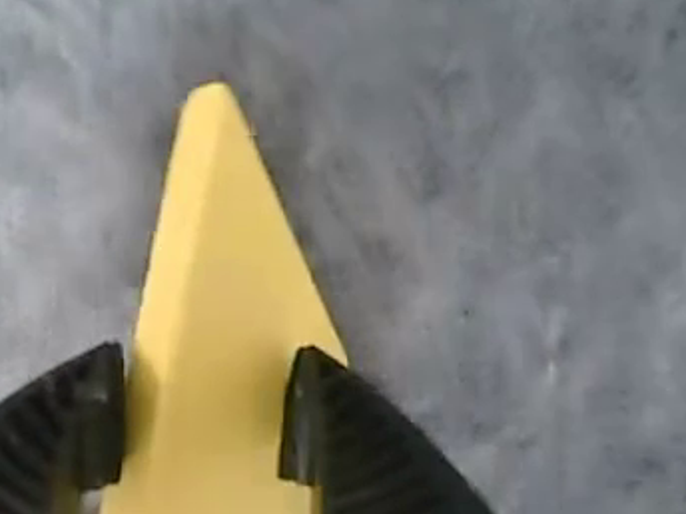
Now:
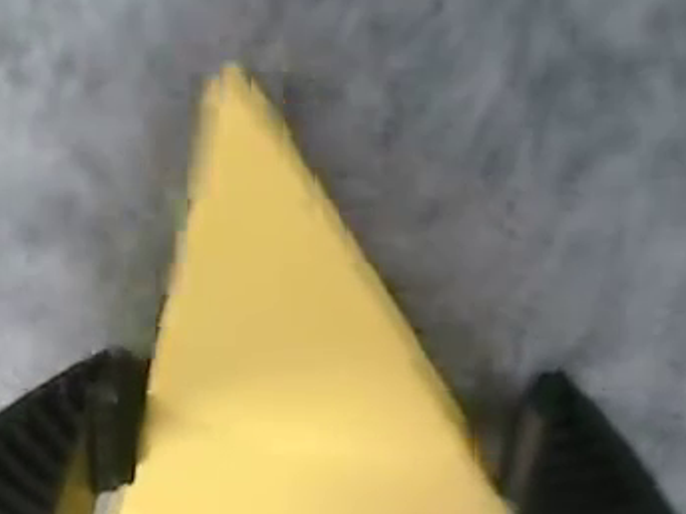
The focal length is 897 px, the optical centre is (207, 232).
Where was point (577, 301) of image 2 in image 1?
[475, 47]
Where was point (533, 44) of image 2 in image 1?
out of view
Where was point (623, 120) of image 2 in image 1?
out of view
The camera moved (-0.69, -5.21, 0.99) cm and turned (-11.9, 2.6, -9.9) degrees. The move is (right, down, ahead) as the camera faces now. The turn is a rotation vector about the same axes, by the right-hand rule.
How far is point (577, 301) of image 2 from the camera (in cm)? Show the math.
Same point in image 1: (475, 47)
Lens distortion: small
Without the rotation = (475, 47) rotated by (11.9, -2.6, 9.9) degrees = (492, -105)
Parallax in y = -105 - 301 = -406 px
Pixels from centre = -105 - 232 = -337 px
Depth = (focal length · move down - pixels from centre · move ahead) / parallax = (897 · (-5.21) - (-337) · 0.99) / (-406) = (-4673.37 - (-333.63)) / (-406) = -4339.74 / (-406) = 10.7 cm
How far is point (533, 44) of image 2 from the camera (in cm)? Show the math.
Same point in image 1: out of view, so can't triangulate
Estimated depth ≈ 9.2 cm
